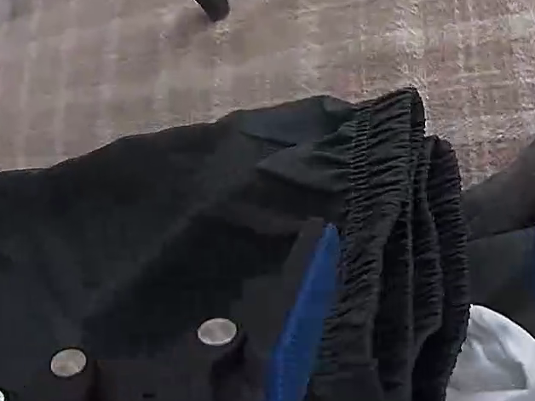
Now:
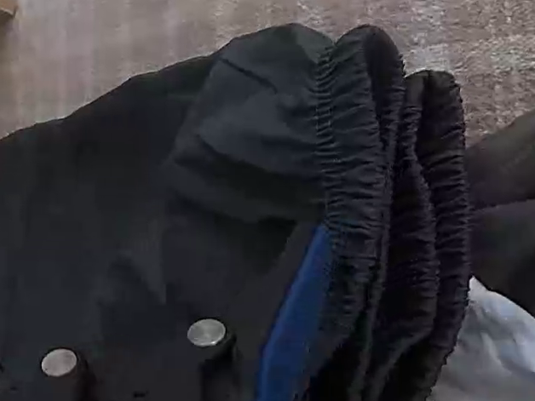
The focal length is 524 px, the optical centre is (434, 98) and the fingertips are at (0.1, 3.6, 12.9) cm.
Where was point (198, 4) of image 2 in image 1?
[195, 74]
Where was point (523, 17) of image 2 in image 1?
[492, 102]
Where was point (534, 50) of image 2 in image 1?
[501, 126]
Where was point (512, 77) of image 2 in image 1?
[484, 147]
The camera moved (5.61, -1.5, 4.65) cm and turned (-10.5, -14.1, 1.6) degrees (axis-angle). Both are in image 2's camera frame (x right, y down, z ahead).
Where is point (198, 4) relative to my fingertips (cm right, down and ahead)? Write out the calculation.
Same point in image 1: (195, 74)
Lens distortion: large, but it has little effect on this depth
With the camera's turn undone = (195, 74) rotated by (10.5, 14.1, -1.6) degrees = (332, -14)
Shift in x = 332 - 198 = 134 px
Pixels from centre = 332 - 434 = -102 px
Depth = (focal length * move right - pixels from centre * move ahead) / shift = (524 * 5.61 - (-102) * 4.65) / 134 = (2939.64 - (-474.3)) / 134 = 3413.94 / 134 = 25.5 cm
Right of the camera: about -12.4 cm
Down from the camera: about -5.0 cm
From the fingertips = (right, down, depth) - fingertips = (-12.4, -5.0, 25.5) - (0.1, 3.6, 12.9) = (-12.5, -8.6, 12.6) cm
Would the fingertips close on that exact spot? no
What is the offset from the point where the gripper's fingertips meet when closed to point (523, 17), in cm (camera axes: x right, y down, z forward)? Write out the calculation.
Same point in image 1: (492, 102)
Lens distortion: small
With the camera's turn undone = (492, 102) rotated by (10.5, 14.1, -1.6) degrees = (630, -2)
Shift in x = 630 - 523 = 107 px
Pixels from centre = 630 - 434 = 196 px
Depth = (focal length * move right - pixels from centre * move ahead) / shift = (524 * 5.61 - 196 * 4.65) / 107 = (2939.64 - 911.4) / 107 = 2028.24 / 107 = 19.0 cm
Right of the camera = (x - centre x) * depth / focal length = (523 - 434) * 19.0 / 524 = 3.2 cm
Down from the camera = (y - centre y) * depth / focal length = (17 - 98) * 19.0 / 524 = -2.9 cm
From the fingertips = (right, down, depth) - fingertips = (3.2, -2.9, 19.0) - (0.1, 3.6, 12.9) = (3.1, -6.5, 6.1) cm
Would the fingertips close on that exact spot? no
